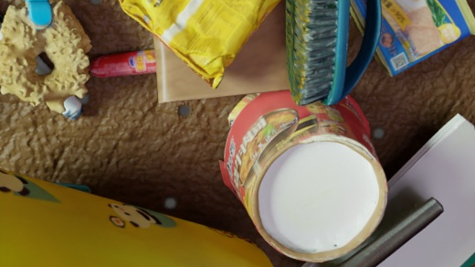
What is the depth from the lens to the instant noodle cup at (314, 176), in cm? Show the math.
Edges: (288, 90), (289, 258)
Actual size parallel to the image plane ≈ 13.9 cm
Size in the image = sqrt((289 - 288)^2 + (258 - 90)^2) = 168 px
Focal length ≈ 840 px
Distance from the camera = focal length * actual size / size in the image = 840 * 13.9 / 168 = 69.5 cm
